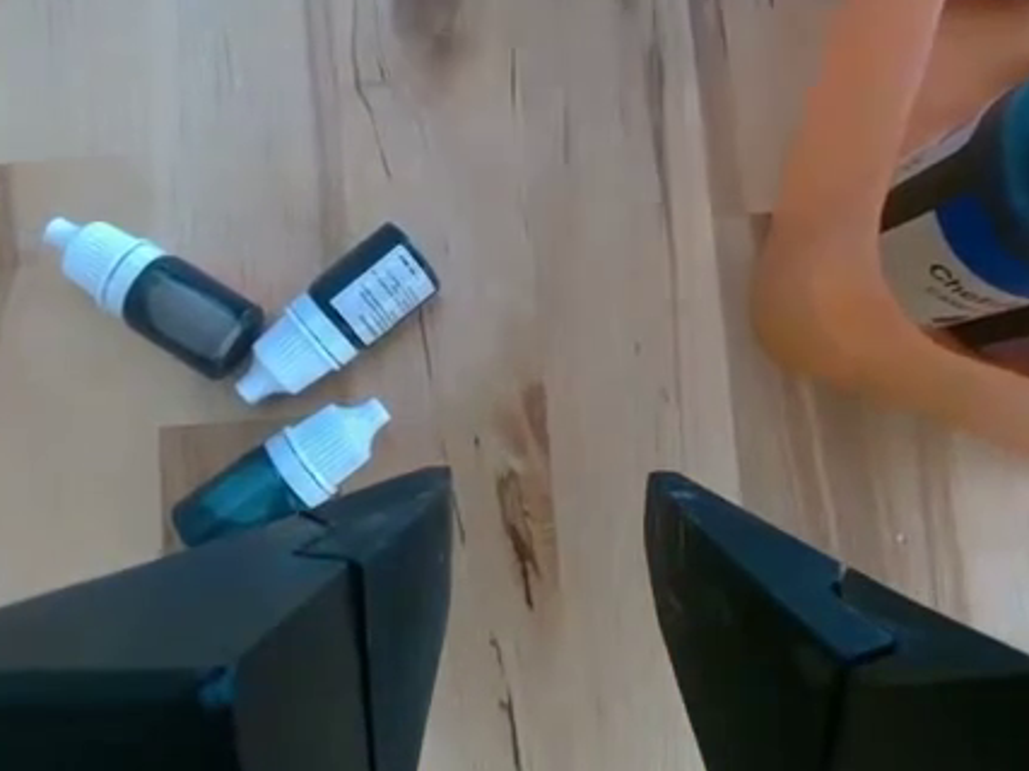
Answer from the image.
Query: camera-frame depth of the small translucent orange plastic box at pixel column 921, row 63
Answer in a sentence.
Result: The range from the camera to the small translucent orange plastic box at pixel column 921, row 63 is 12.8 centimetres.
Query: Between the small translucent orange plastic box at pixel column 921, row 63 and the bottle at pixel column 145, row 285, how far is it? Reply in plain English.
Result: Straight-line distance, the bottle at pixel column 145, row 285 to the small translucent orange plastic box at pixel column 921, row 63: 14.9 centimetres.
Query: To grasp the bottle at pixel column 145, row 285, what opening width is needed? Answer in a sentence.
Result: The estimated width of the bottle at pixel column 145, row 285 is 1.6 centimetres.
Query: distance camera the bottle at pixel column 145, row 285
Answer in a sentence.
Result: The depth of the bottle at pixel column 145, row 285 is 16.0 centimetres.
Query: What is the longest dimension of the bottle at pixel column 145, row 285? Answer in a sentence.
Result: The estimated length of the bottle at pixel column 145, row 285 is 5.1 centimetres.
